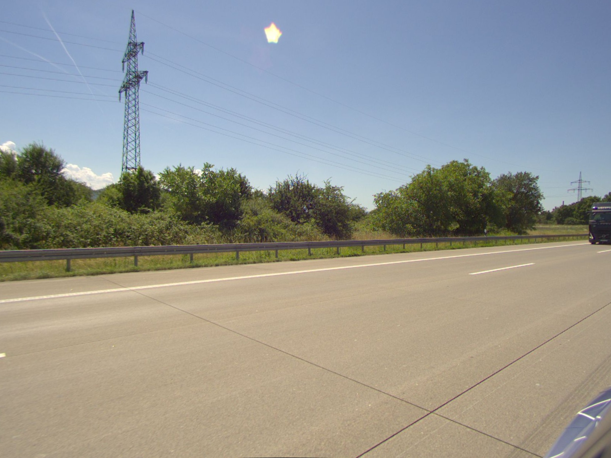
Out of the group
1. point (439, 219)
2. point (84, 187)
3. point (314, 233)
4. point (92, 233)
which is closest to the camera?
point (92, 233)

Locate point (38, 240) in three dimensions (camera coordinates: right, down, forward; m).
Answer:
(-12.14, 0.51, 16.64)

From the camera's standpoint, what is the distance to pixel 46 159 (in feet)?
95.2

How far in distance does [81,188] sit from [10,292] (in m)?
29.0

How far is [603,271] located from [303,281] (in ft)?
33.0

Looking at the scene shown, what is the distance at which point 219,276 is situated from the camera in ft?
35.4

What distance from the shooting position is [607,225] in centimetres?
3620

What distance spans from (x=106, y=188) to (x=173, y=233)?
13709mm

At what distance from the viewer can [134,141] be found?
64092 mm

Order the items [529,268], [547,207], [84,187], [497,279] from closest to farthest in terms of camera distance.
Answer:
[497,279] → [529,268] → [84,187] → [547,207]

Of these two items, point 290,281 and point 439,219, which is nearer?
point 290,281

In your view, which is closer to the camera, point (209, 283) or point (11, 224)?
point (209, 283)

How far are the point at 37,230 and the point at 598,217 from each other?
44.5 meters

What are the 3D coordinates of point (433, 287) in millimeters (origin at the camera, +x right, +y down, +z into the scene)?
(3027, 1346, 9201)

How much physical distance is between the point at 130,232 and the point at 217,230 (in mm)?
5551

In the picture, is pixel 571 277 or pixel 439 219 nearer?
pixel 571 277

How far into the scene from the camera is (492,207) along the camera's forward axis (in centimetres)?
4725

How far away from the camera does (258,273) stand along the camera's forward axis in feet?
37.3

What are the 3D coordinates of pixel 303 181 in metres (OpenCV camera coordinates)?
(-0.21, -4.32, 35.83)

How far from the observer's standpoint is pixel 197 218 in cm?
2486

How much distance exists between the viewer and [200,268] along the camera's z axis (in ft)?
41.5

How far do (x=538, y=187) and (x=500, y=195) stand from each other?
25.6ft

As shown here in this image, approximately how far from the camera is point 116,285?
890 centimetres
